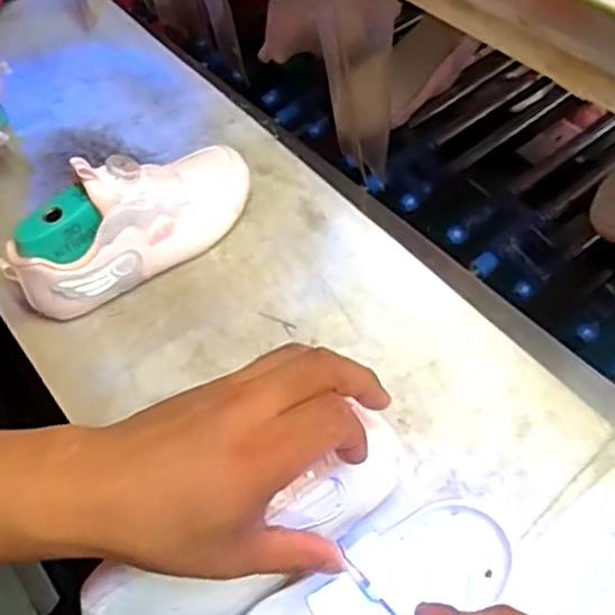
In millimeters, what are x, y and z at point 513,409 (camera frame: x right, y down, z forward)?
(135, 66, 484)

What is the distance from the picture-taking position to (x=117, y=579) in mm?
385

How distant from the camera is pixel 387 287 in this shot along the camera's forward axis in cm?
55.6

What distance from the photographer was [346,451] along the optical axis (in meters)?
0.370

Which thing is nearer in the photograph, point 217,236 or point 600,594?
point 600,594

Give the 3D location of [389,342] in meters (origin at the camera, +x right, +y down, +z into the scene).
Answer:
(0.059, 0.025, 0.526)

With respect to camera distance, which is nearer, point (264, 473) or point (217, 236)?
point (264, 473)

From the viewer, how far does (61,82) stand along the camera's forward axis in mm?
762

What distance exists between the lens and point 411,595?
402 mm

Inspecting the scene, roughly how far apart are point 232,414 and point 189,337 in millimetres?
223

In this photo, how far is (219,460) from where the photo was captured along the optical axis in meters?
0.332

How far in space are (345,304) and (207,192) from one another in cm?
14.8

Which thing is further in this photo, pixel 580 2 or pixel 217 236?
pixel 217 236

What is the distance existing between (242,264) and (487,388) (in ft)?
0.707

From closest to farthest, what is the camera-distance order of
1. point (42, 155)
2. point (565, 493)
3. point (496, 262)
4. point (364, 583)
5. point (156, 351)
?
point (364, 583) < point (565, 493) < point (156, 351) < point (496, 262) < point (42, 155)

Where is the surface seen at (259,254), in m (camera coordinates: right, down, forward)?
(-0.038, -0.043, 0.592)

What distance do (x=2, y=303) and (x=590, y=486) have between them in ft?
1.494

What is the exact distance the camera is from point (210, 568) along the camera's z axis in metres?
0.353

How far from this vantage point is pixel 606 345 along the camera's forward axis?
1.822 ft

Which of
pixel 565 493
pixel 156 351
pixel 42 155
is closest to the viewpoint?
pixel 565 493

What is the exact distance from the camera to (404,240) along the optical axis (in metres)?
0.594

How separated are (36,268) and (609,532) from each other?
16.22 inches

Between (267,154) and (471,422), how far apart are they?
0.316m
